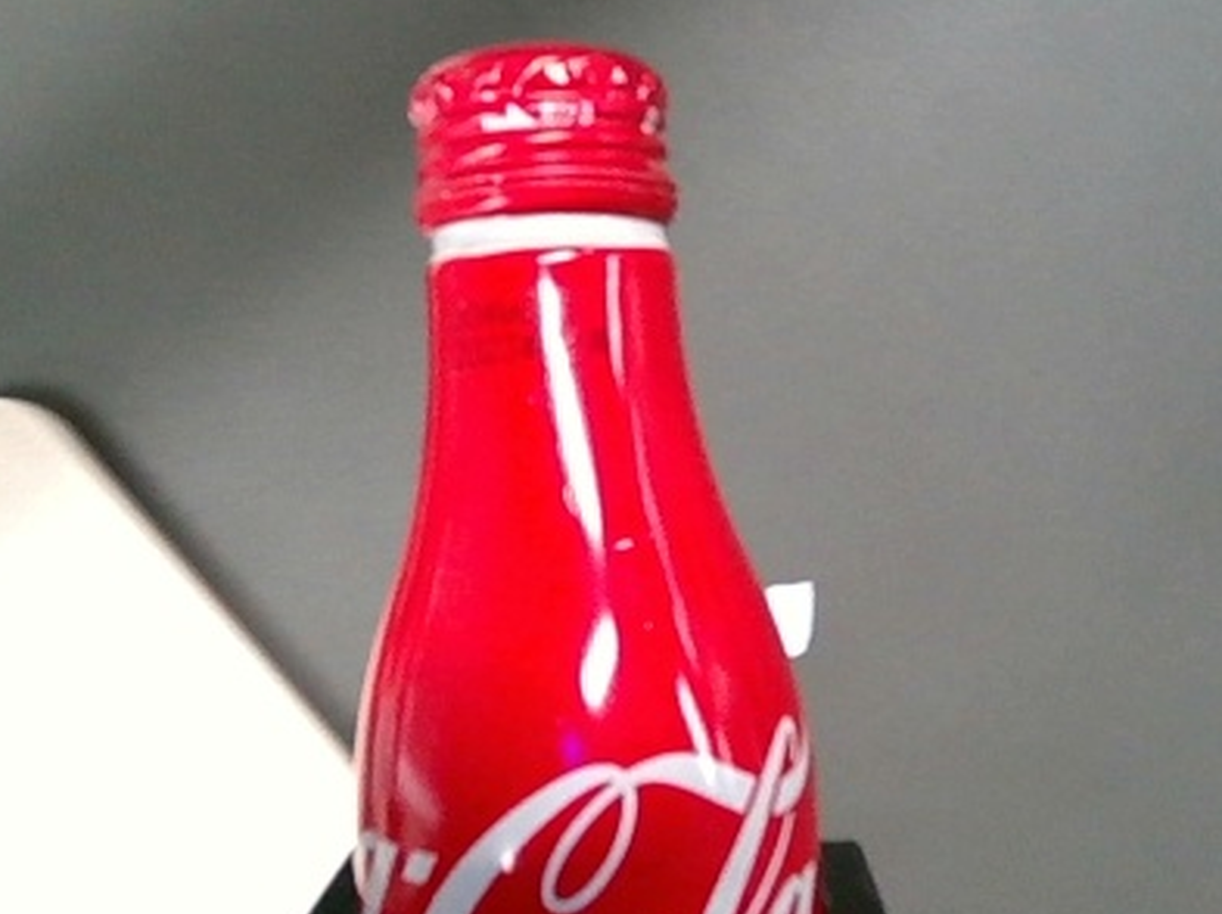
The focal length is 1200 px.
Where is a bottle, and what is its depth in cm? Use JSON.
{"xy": [589, 840], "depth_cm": 10.2}
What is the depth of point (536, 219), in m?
0.115
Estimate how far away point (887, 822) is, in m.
0.494
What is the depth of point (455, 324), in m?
0.116
